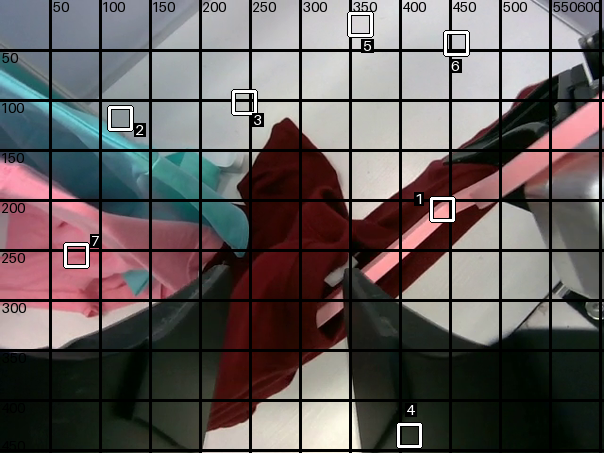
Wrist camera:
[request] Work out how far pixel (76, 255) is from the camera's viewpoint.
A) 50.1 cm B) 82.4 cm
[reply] A
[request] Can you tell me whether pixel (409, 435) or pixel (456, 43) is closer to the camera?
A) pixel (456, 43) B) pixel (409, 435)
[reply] B
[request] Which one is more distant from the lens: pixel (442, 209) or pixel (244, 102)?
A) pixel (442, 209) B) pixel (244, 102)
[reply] B
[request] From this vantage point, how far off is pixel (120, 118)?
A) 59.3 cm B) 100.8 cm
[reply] A
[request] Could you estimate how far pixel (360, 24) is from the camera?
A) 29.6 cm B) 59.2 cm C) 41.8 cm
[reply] B
